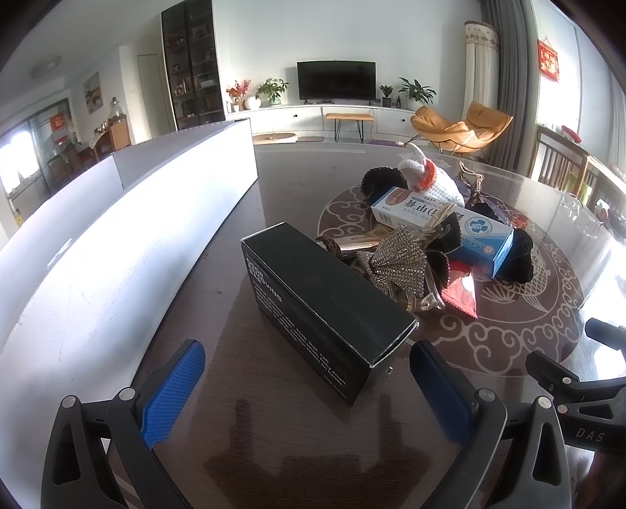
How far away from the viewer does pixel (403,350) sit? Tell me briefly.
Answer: From the viewpoint of this photo, pixel (403,350) is 14.6cm away.
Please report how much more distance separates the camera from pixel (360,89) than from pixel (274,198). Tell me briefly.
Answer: The front-to-back separation from pixel (274,198) back to pixel (360,89) is 196.1cm.
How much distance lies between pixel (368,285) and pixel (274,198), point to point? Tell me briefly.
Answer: Going straight from pixel (368,285) to pixel (274,198) covers 23.5cm.
